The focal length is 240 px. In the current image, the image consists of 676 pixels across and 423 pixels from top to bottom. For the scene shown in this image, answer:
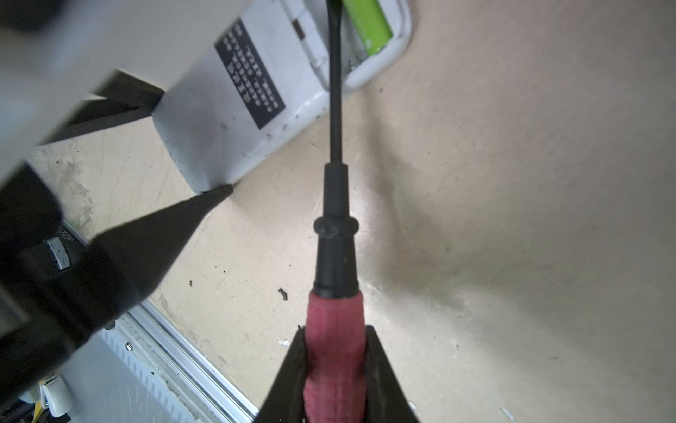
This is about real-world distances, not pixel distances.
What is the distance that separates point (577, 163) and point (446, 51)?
5.5 centimetres

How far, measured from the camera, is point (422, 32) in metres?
0.085

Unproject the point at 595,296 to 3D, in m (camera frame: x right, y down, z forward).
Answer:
(0.092, 0.029, 0.084)

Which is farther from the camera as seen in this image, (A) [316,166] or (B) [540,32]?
(A) [316,166]

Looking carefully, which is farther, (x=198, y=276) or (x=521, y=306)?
(x=198, y=276)

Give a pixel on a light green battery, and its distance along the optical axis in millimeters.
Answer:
[369, 25], 81 millimeters

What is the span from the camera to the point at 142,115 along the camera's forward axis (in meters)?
0.128

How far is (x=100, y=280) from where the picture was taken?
7.0cm

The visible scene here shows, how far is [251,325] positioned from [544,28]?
204 millimetres

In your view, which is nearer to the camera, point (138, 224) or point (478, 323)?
point (138, 224)

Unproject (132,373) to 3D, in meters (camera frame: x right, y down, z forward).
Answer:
(-0.243, 0.186, 0.286)

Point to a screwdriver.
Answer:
[335,234]

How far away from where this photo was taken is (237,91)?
0.334 ft

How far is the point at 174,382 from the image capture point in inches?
9.59

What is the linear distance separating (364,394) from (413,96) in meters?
0.100

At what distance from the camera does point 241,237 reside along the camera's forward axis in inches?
5.96

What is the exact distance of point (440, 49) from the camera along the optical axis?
84 mm

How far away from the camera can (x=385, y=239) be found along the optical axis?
4.39 inches

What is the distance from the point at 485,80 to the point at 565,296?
3.11 inches
